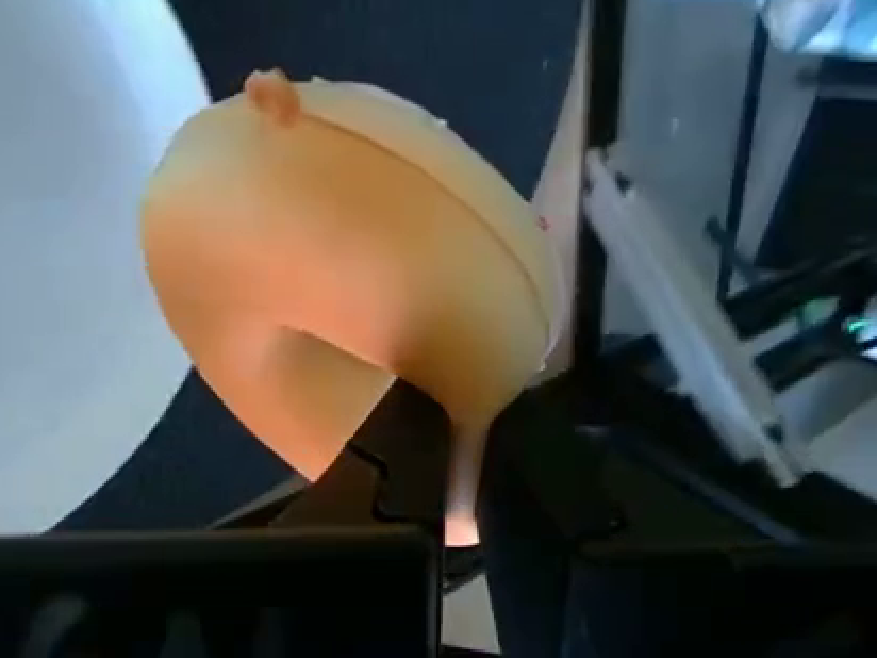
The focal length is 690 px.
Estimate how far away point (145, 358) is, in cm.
20.2
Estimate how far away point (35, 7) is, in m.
0.168
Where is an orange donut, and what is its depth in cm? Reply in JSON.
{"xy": [352, 286], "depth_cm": 9.3}
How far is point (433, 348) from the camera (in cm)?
9.2
